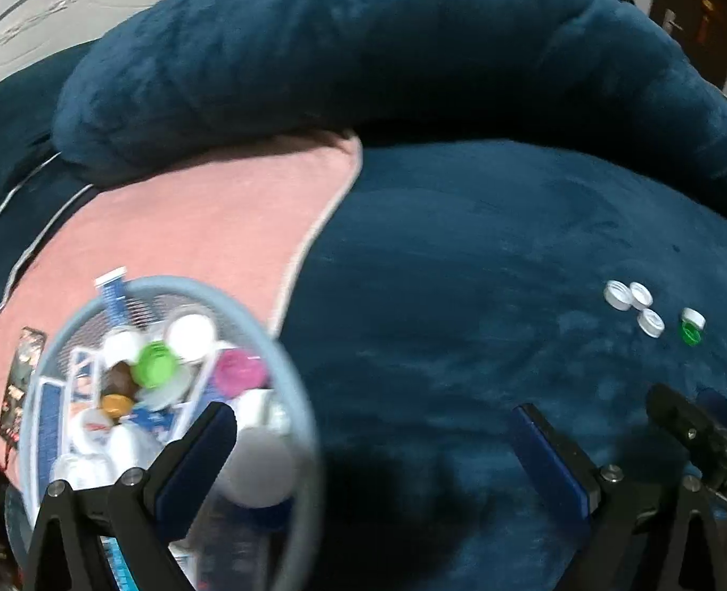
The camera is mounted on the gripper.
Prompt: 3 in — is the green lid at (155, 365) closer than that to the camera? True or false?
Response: False.

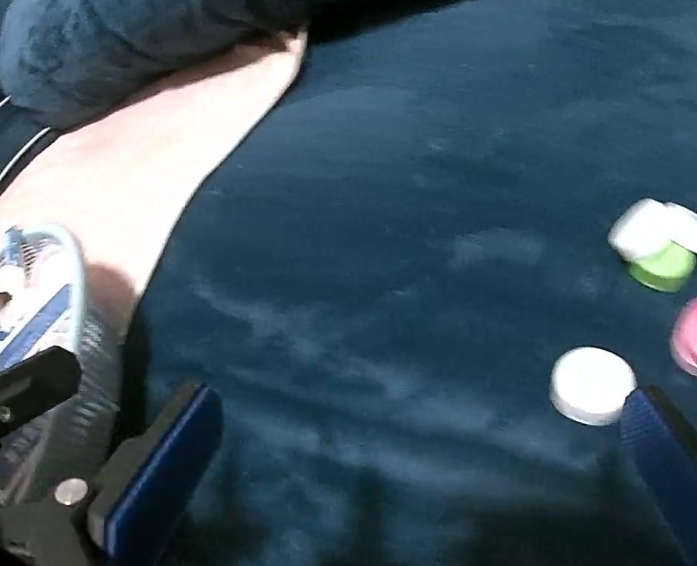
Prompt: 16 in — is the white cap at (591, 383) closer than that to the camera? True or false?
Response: True.

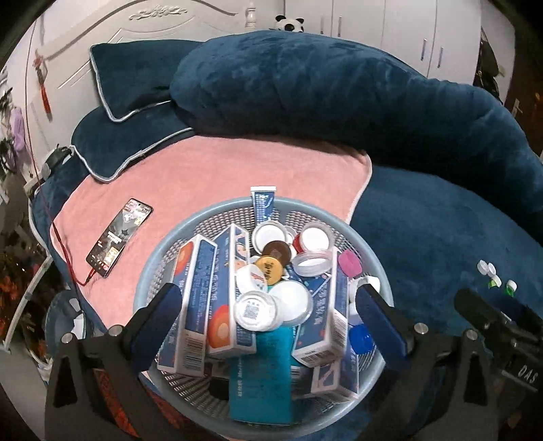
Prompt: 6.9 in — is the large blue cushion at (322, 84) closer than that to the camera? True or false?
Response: False.

